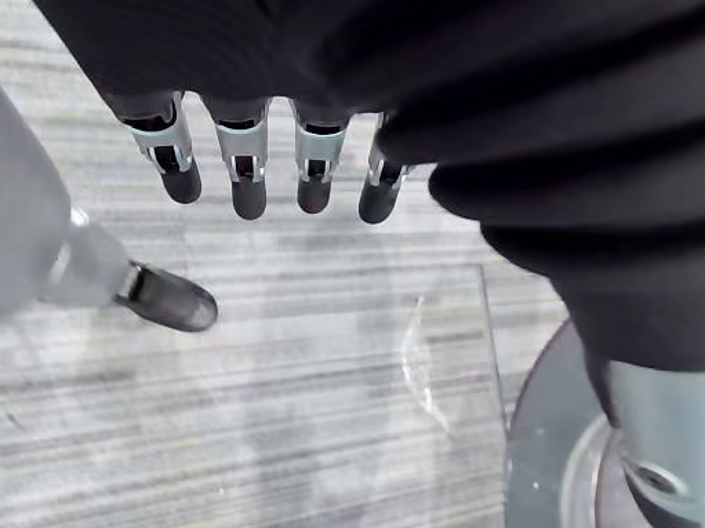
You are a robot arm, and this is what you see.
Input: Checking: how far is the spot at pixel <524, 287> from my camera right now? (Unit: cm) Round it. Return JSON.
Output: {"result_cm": 76}
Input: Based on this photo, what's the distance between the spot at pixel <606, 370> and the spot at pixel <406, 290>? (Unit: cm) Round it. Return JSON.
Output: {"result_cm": 55}
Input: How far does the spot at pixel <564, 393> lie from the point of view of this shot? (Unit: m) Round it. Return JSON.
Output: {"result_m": 0.23}
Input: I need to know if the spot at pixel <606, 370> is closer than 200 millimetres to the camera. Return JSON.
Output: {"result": true}
